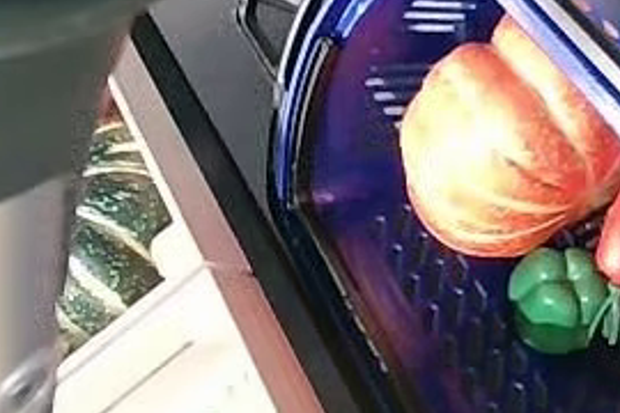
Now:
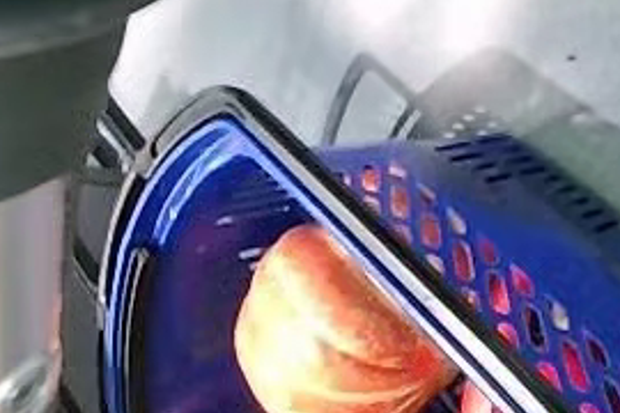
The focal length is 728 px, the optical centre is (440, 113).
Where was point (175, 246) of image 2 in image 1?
[357, 41]
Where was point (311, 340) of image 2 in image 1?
[481, 142]
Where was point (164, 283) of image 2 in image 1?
[340, 76]
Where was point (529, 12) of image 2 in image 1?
out of view
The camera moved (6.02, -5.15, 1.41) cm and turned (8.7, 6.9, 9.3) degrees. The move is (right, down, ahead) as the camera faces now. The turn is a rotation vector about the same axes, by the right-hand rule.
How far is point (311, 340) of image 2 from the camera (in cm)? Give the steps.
Same point in image 1: (481, 142)
Lens distortion: small
Without the rotation = (481, 142) rotated by (-8.7, -6.9, -9.3) degrees = (407, 254)
Shift in x = 407 − 311 = 96 px
Pixels from centre = 407 − 440 = -33 px
Depth = (focal length × move right − pixels from centre × move ahead) ÷ shift = (728 × 6.02 − (-33) × 1.41) ÷ 96 = (4382.56 − (-46.53)) ÷ 96 = 4429.09 ÷ 96 = 46.1 cm
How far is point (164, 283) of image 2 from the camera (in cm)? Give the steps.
Same point in image 1: (340, 76)
Lens distortion: small
Without the rotation = (340, 76) rotated by (-8.7, -6.9, -9.3) degrees = (252, 211)
Shift in x = 252 − 164 = 88 px
Pixels from centre = 252 − 440 = -188 px
Depth = (focal length × move right − pixels from centre × move ahead) ÷ shift = (728 × 6.02 − (-188) × 1.41) ÷ 88 = (4382.56 − (-265.08)) ÷ 88 = 4647.64 ÷ 88 = 52.8 cm
